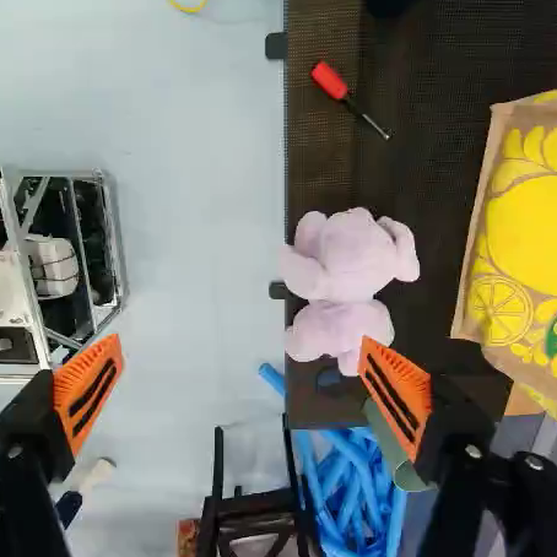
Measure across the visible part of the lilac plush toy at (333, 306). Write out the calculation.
True span ~ 25.5 cm
Opposite edges: (313, 359), (370, 213)
Span in pixels = sqrt((370 - 313)**2 + (359 - 213)**2) = 157 px
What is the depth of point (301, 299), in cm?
57.8
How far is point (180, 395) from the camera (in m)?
1.404
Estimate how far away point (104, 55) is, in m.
0.969
